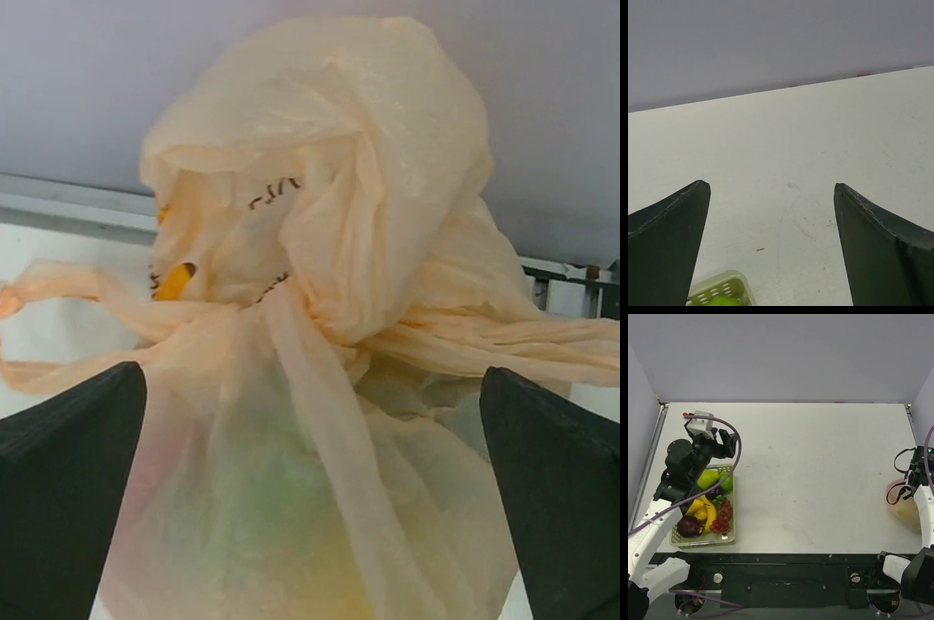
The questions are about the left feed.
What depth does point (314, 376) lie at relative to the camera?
0.194 metres

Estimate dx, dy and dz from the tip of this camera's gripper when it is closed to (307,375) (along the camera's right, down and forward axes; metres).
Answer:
(-0.001, 0.005, 0.045)

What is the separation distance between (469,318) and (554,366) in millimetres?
38

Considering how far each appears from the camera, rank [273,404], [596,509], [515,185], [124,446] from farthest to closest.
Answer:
1. [515,185]
2. [273,404]
3. [124,446]
4. [596,509]

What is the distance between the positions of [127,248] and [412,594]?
246mm

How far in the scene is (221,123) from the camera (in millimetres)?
188

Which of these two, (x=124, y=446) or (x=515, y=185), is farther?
(x=515, y=185)

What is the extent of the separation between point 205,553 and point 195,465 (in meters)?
0.031

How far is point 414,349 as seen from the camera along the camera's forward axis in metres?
0.226

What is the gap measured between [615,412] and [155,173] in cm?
26.0

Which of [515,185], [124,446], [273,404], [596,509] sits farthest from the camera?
[515,185]

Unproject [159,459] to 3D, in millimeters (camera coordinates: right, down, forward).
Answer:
(-59, 58, 220)

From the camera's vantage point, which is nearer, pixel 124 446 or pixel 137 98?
pixel 124 446

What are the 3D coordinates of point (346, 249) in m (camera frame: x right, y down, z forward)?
(0.013, -0.021, 0.194)

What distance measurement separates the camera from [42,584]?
95 millimetres

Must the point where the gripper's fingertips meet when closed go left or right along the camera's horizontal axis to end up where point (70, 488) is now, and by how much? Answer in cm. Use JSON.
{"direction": "left", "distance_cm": 4.5}

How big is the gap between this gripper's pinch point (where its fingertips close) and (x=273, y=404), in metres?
0.064

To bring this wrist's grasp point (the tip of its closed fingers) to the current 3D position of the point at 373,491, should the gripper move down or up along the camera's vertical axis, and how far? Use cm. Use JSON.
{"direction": "down", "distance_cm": 4.0}

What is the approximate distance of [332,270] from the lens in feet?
0.649

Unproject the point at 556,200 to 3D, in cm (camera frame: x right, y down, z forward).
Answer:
(12.7, -5.6, 28.5)

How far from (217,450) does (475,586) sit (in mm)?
106

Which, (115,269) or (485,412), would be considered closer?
(485,412)

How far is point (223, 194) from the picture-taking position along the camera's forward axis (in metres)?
0.225

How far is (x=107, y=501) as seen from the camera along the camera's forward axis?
0.124 m

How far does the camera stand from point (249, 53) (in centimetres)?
18.8

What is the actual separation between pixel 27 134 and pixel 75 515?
0.892 feet

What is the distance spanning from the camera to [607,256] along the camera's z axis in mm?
338
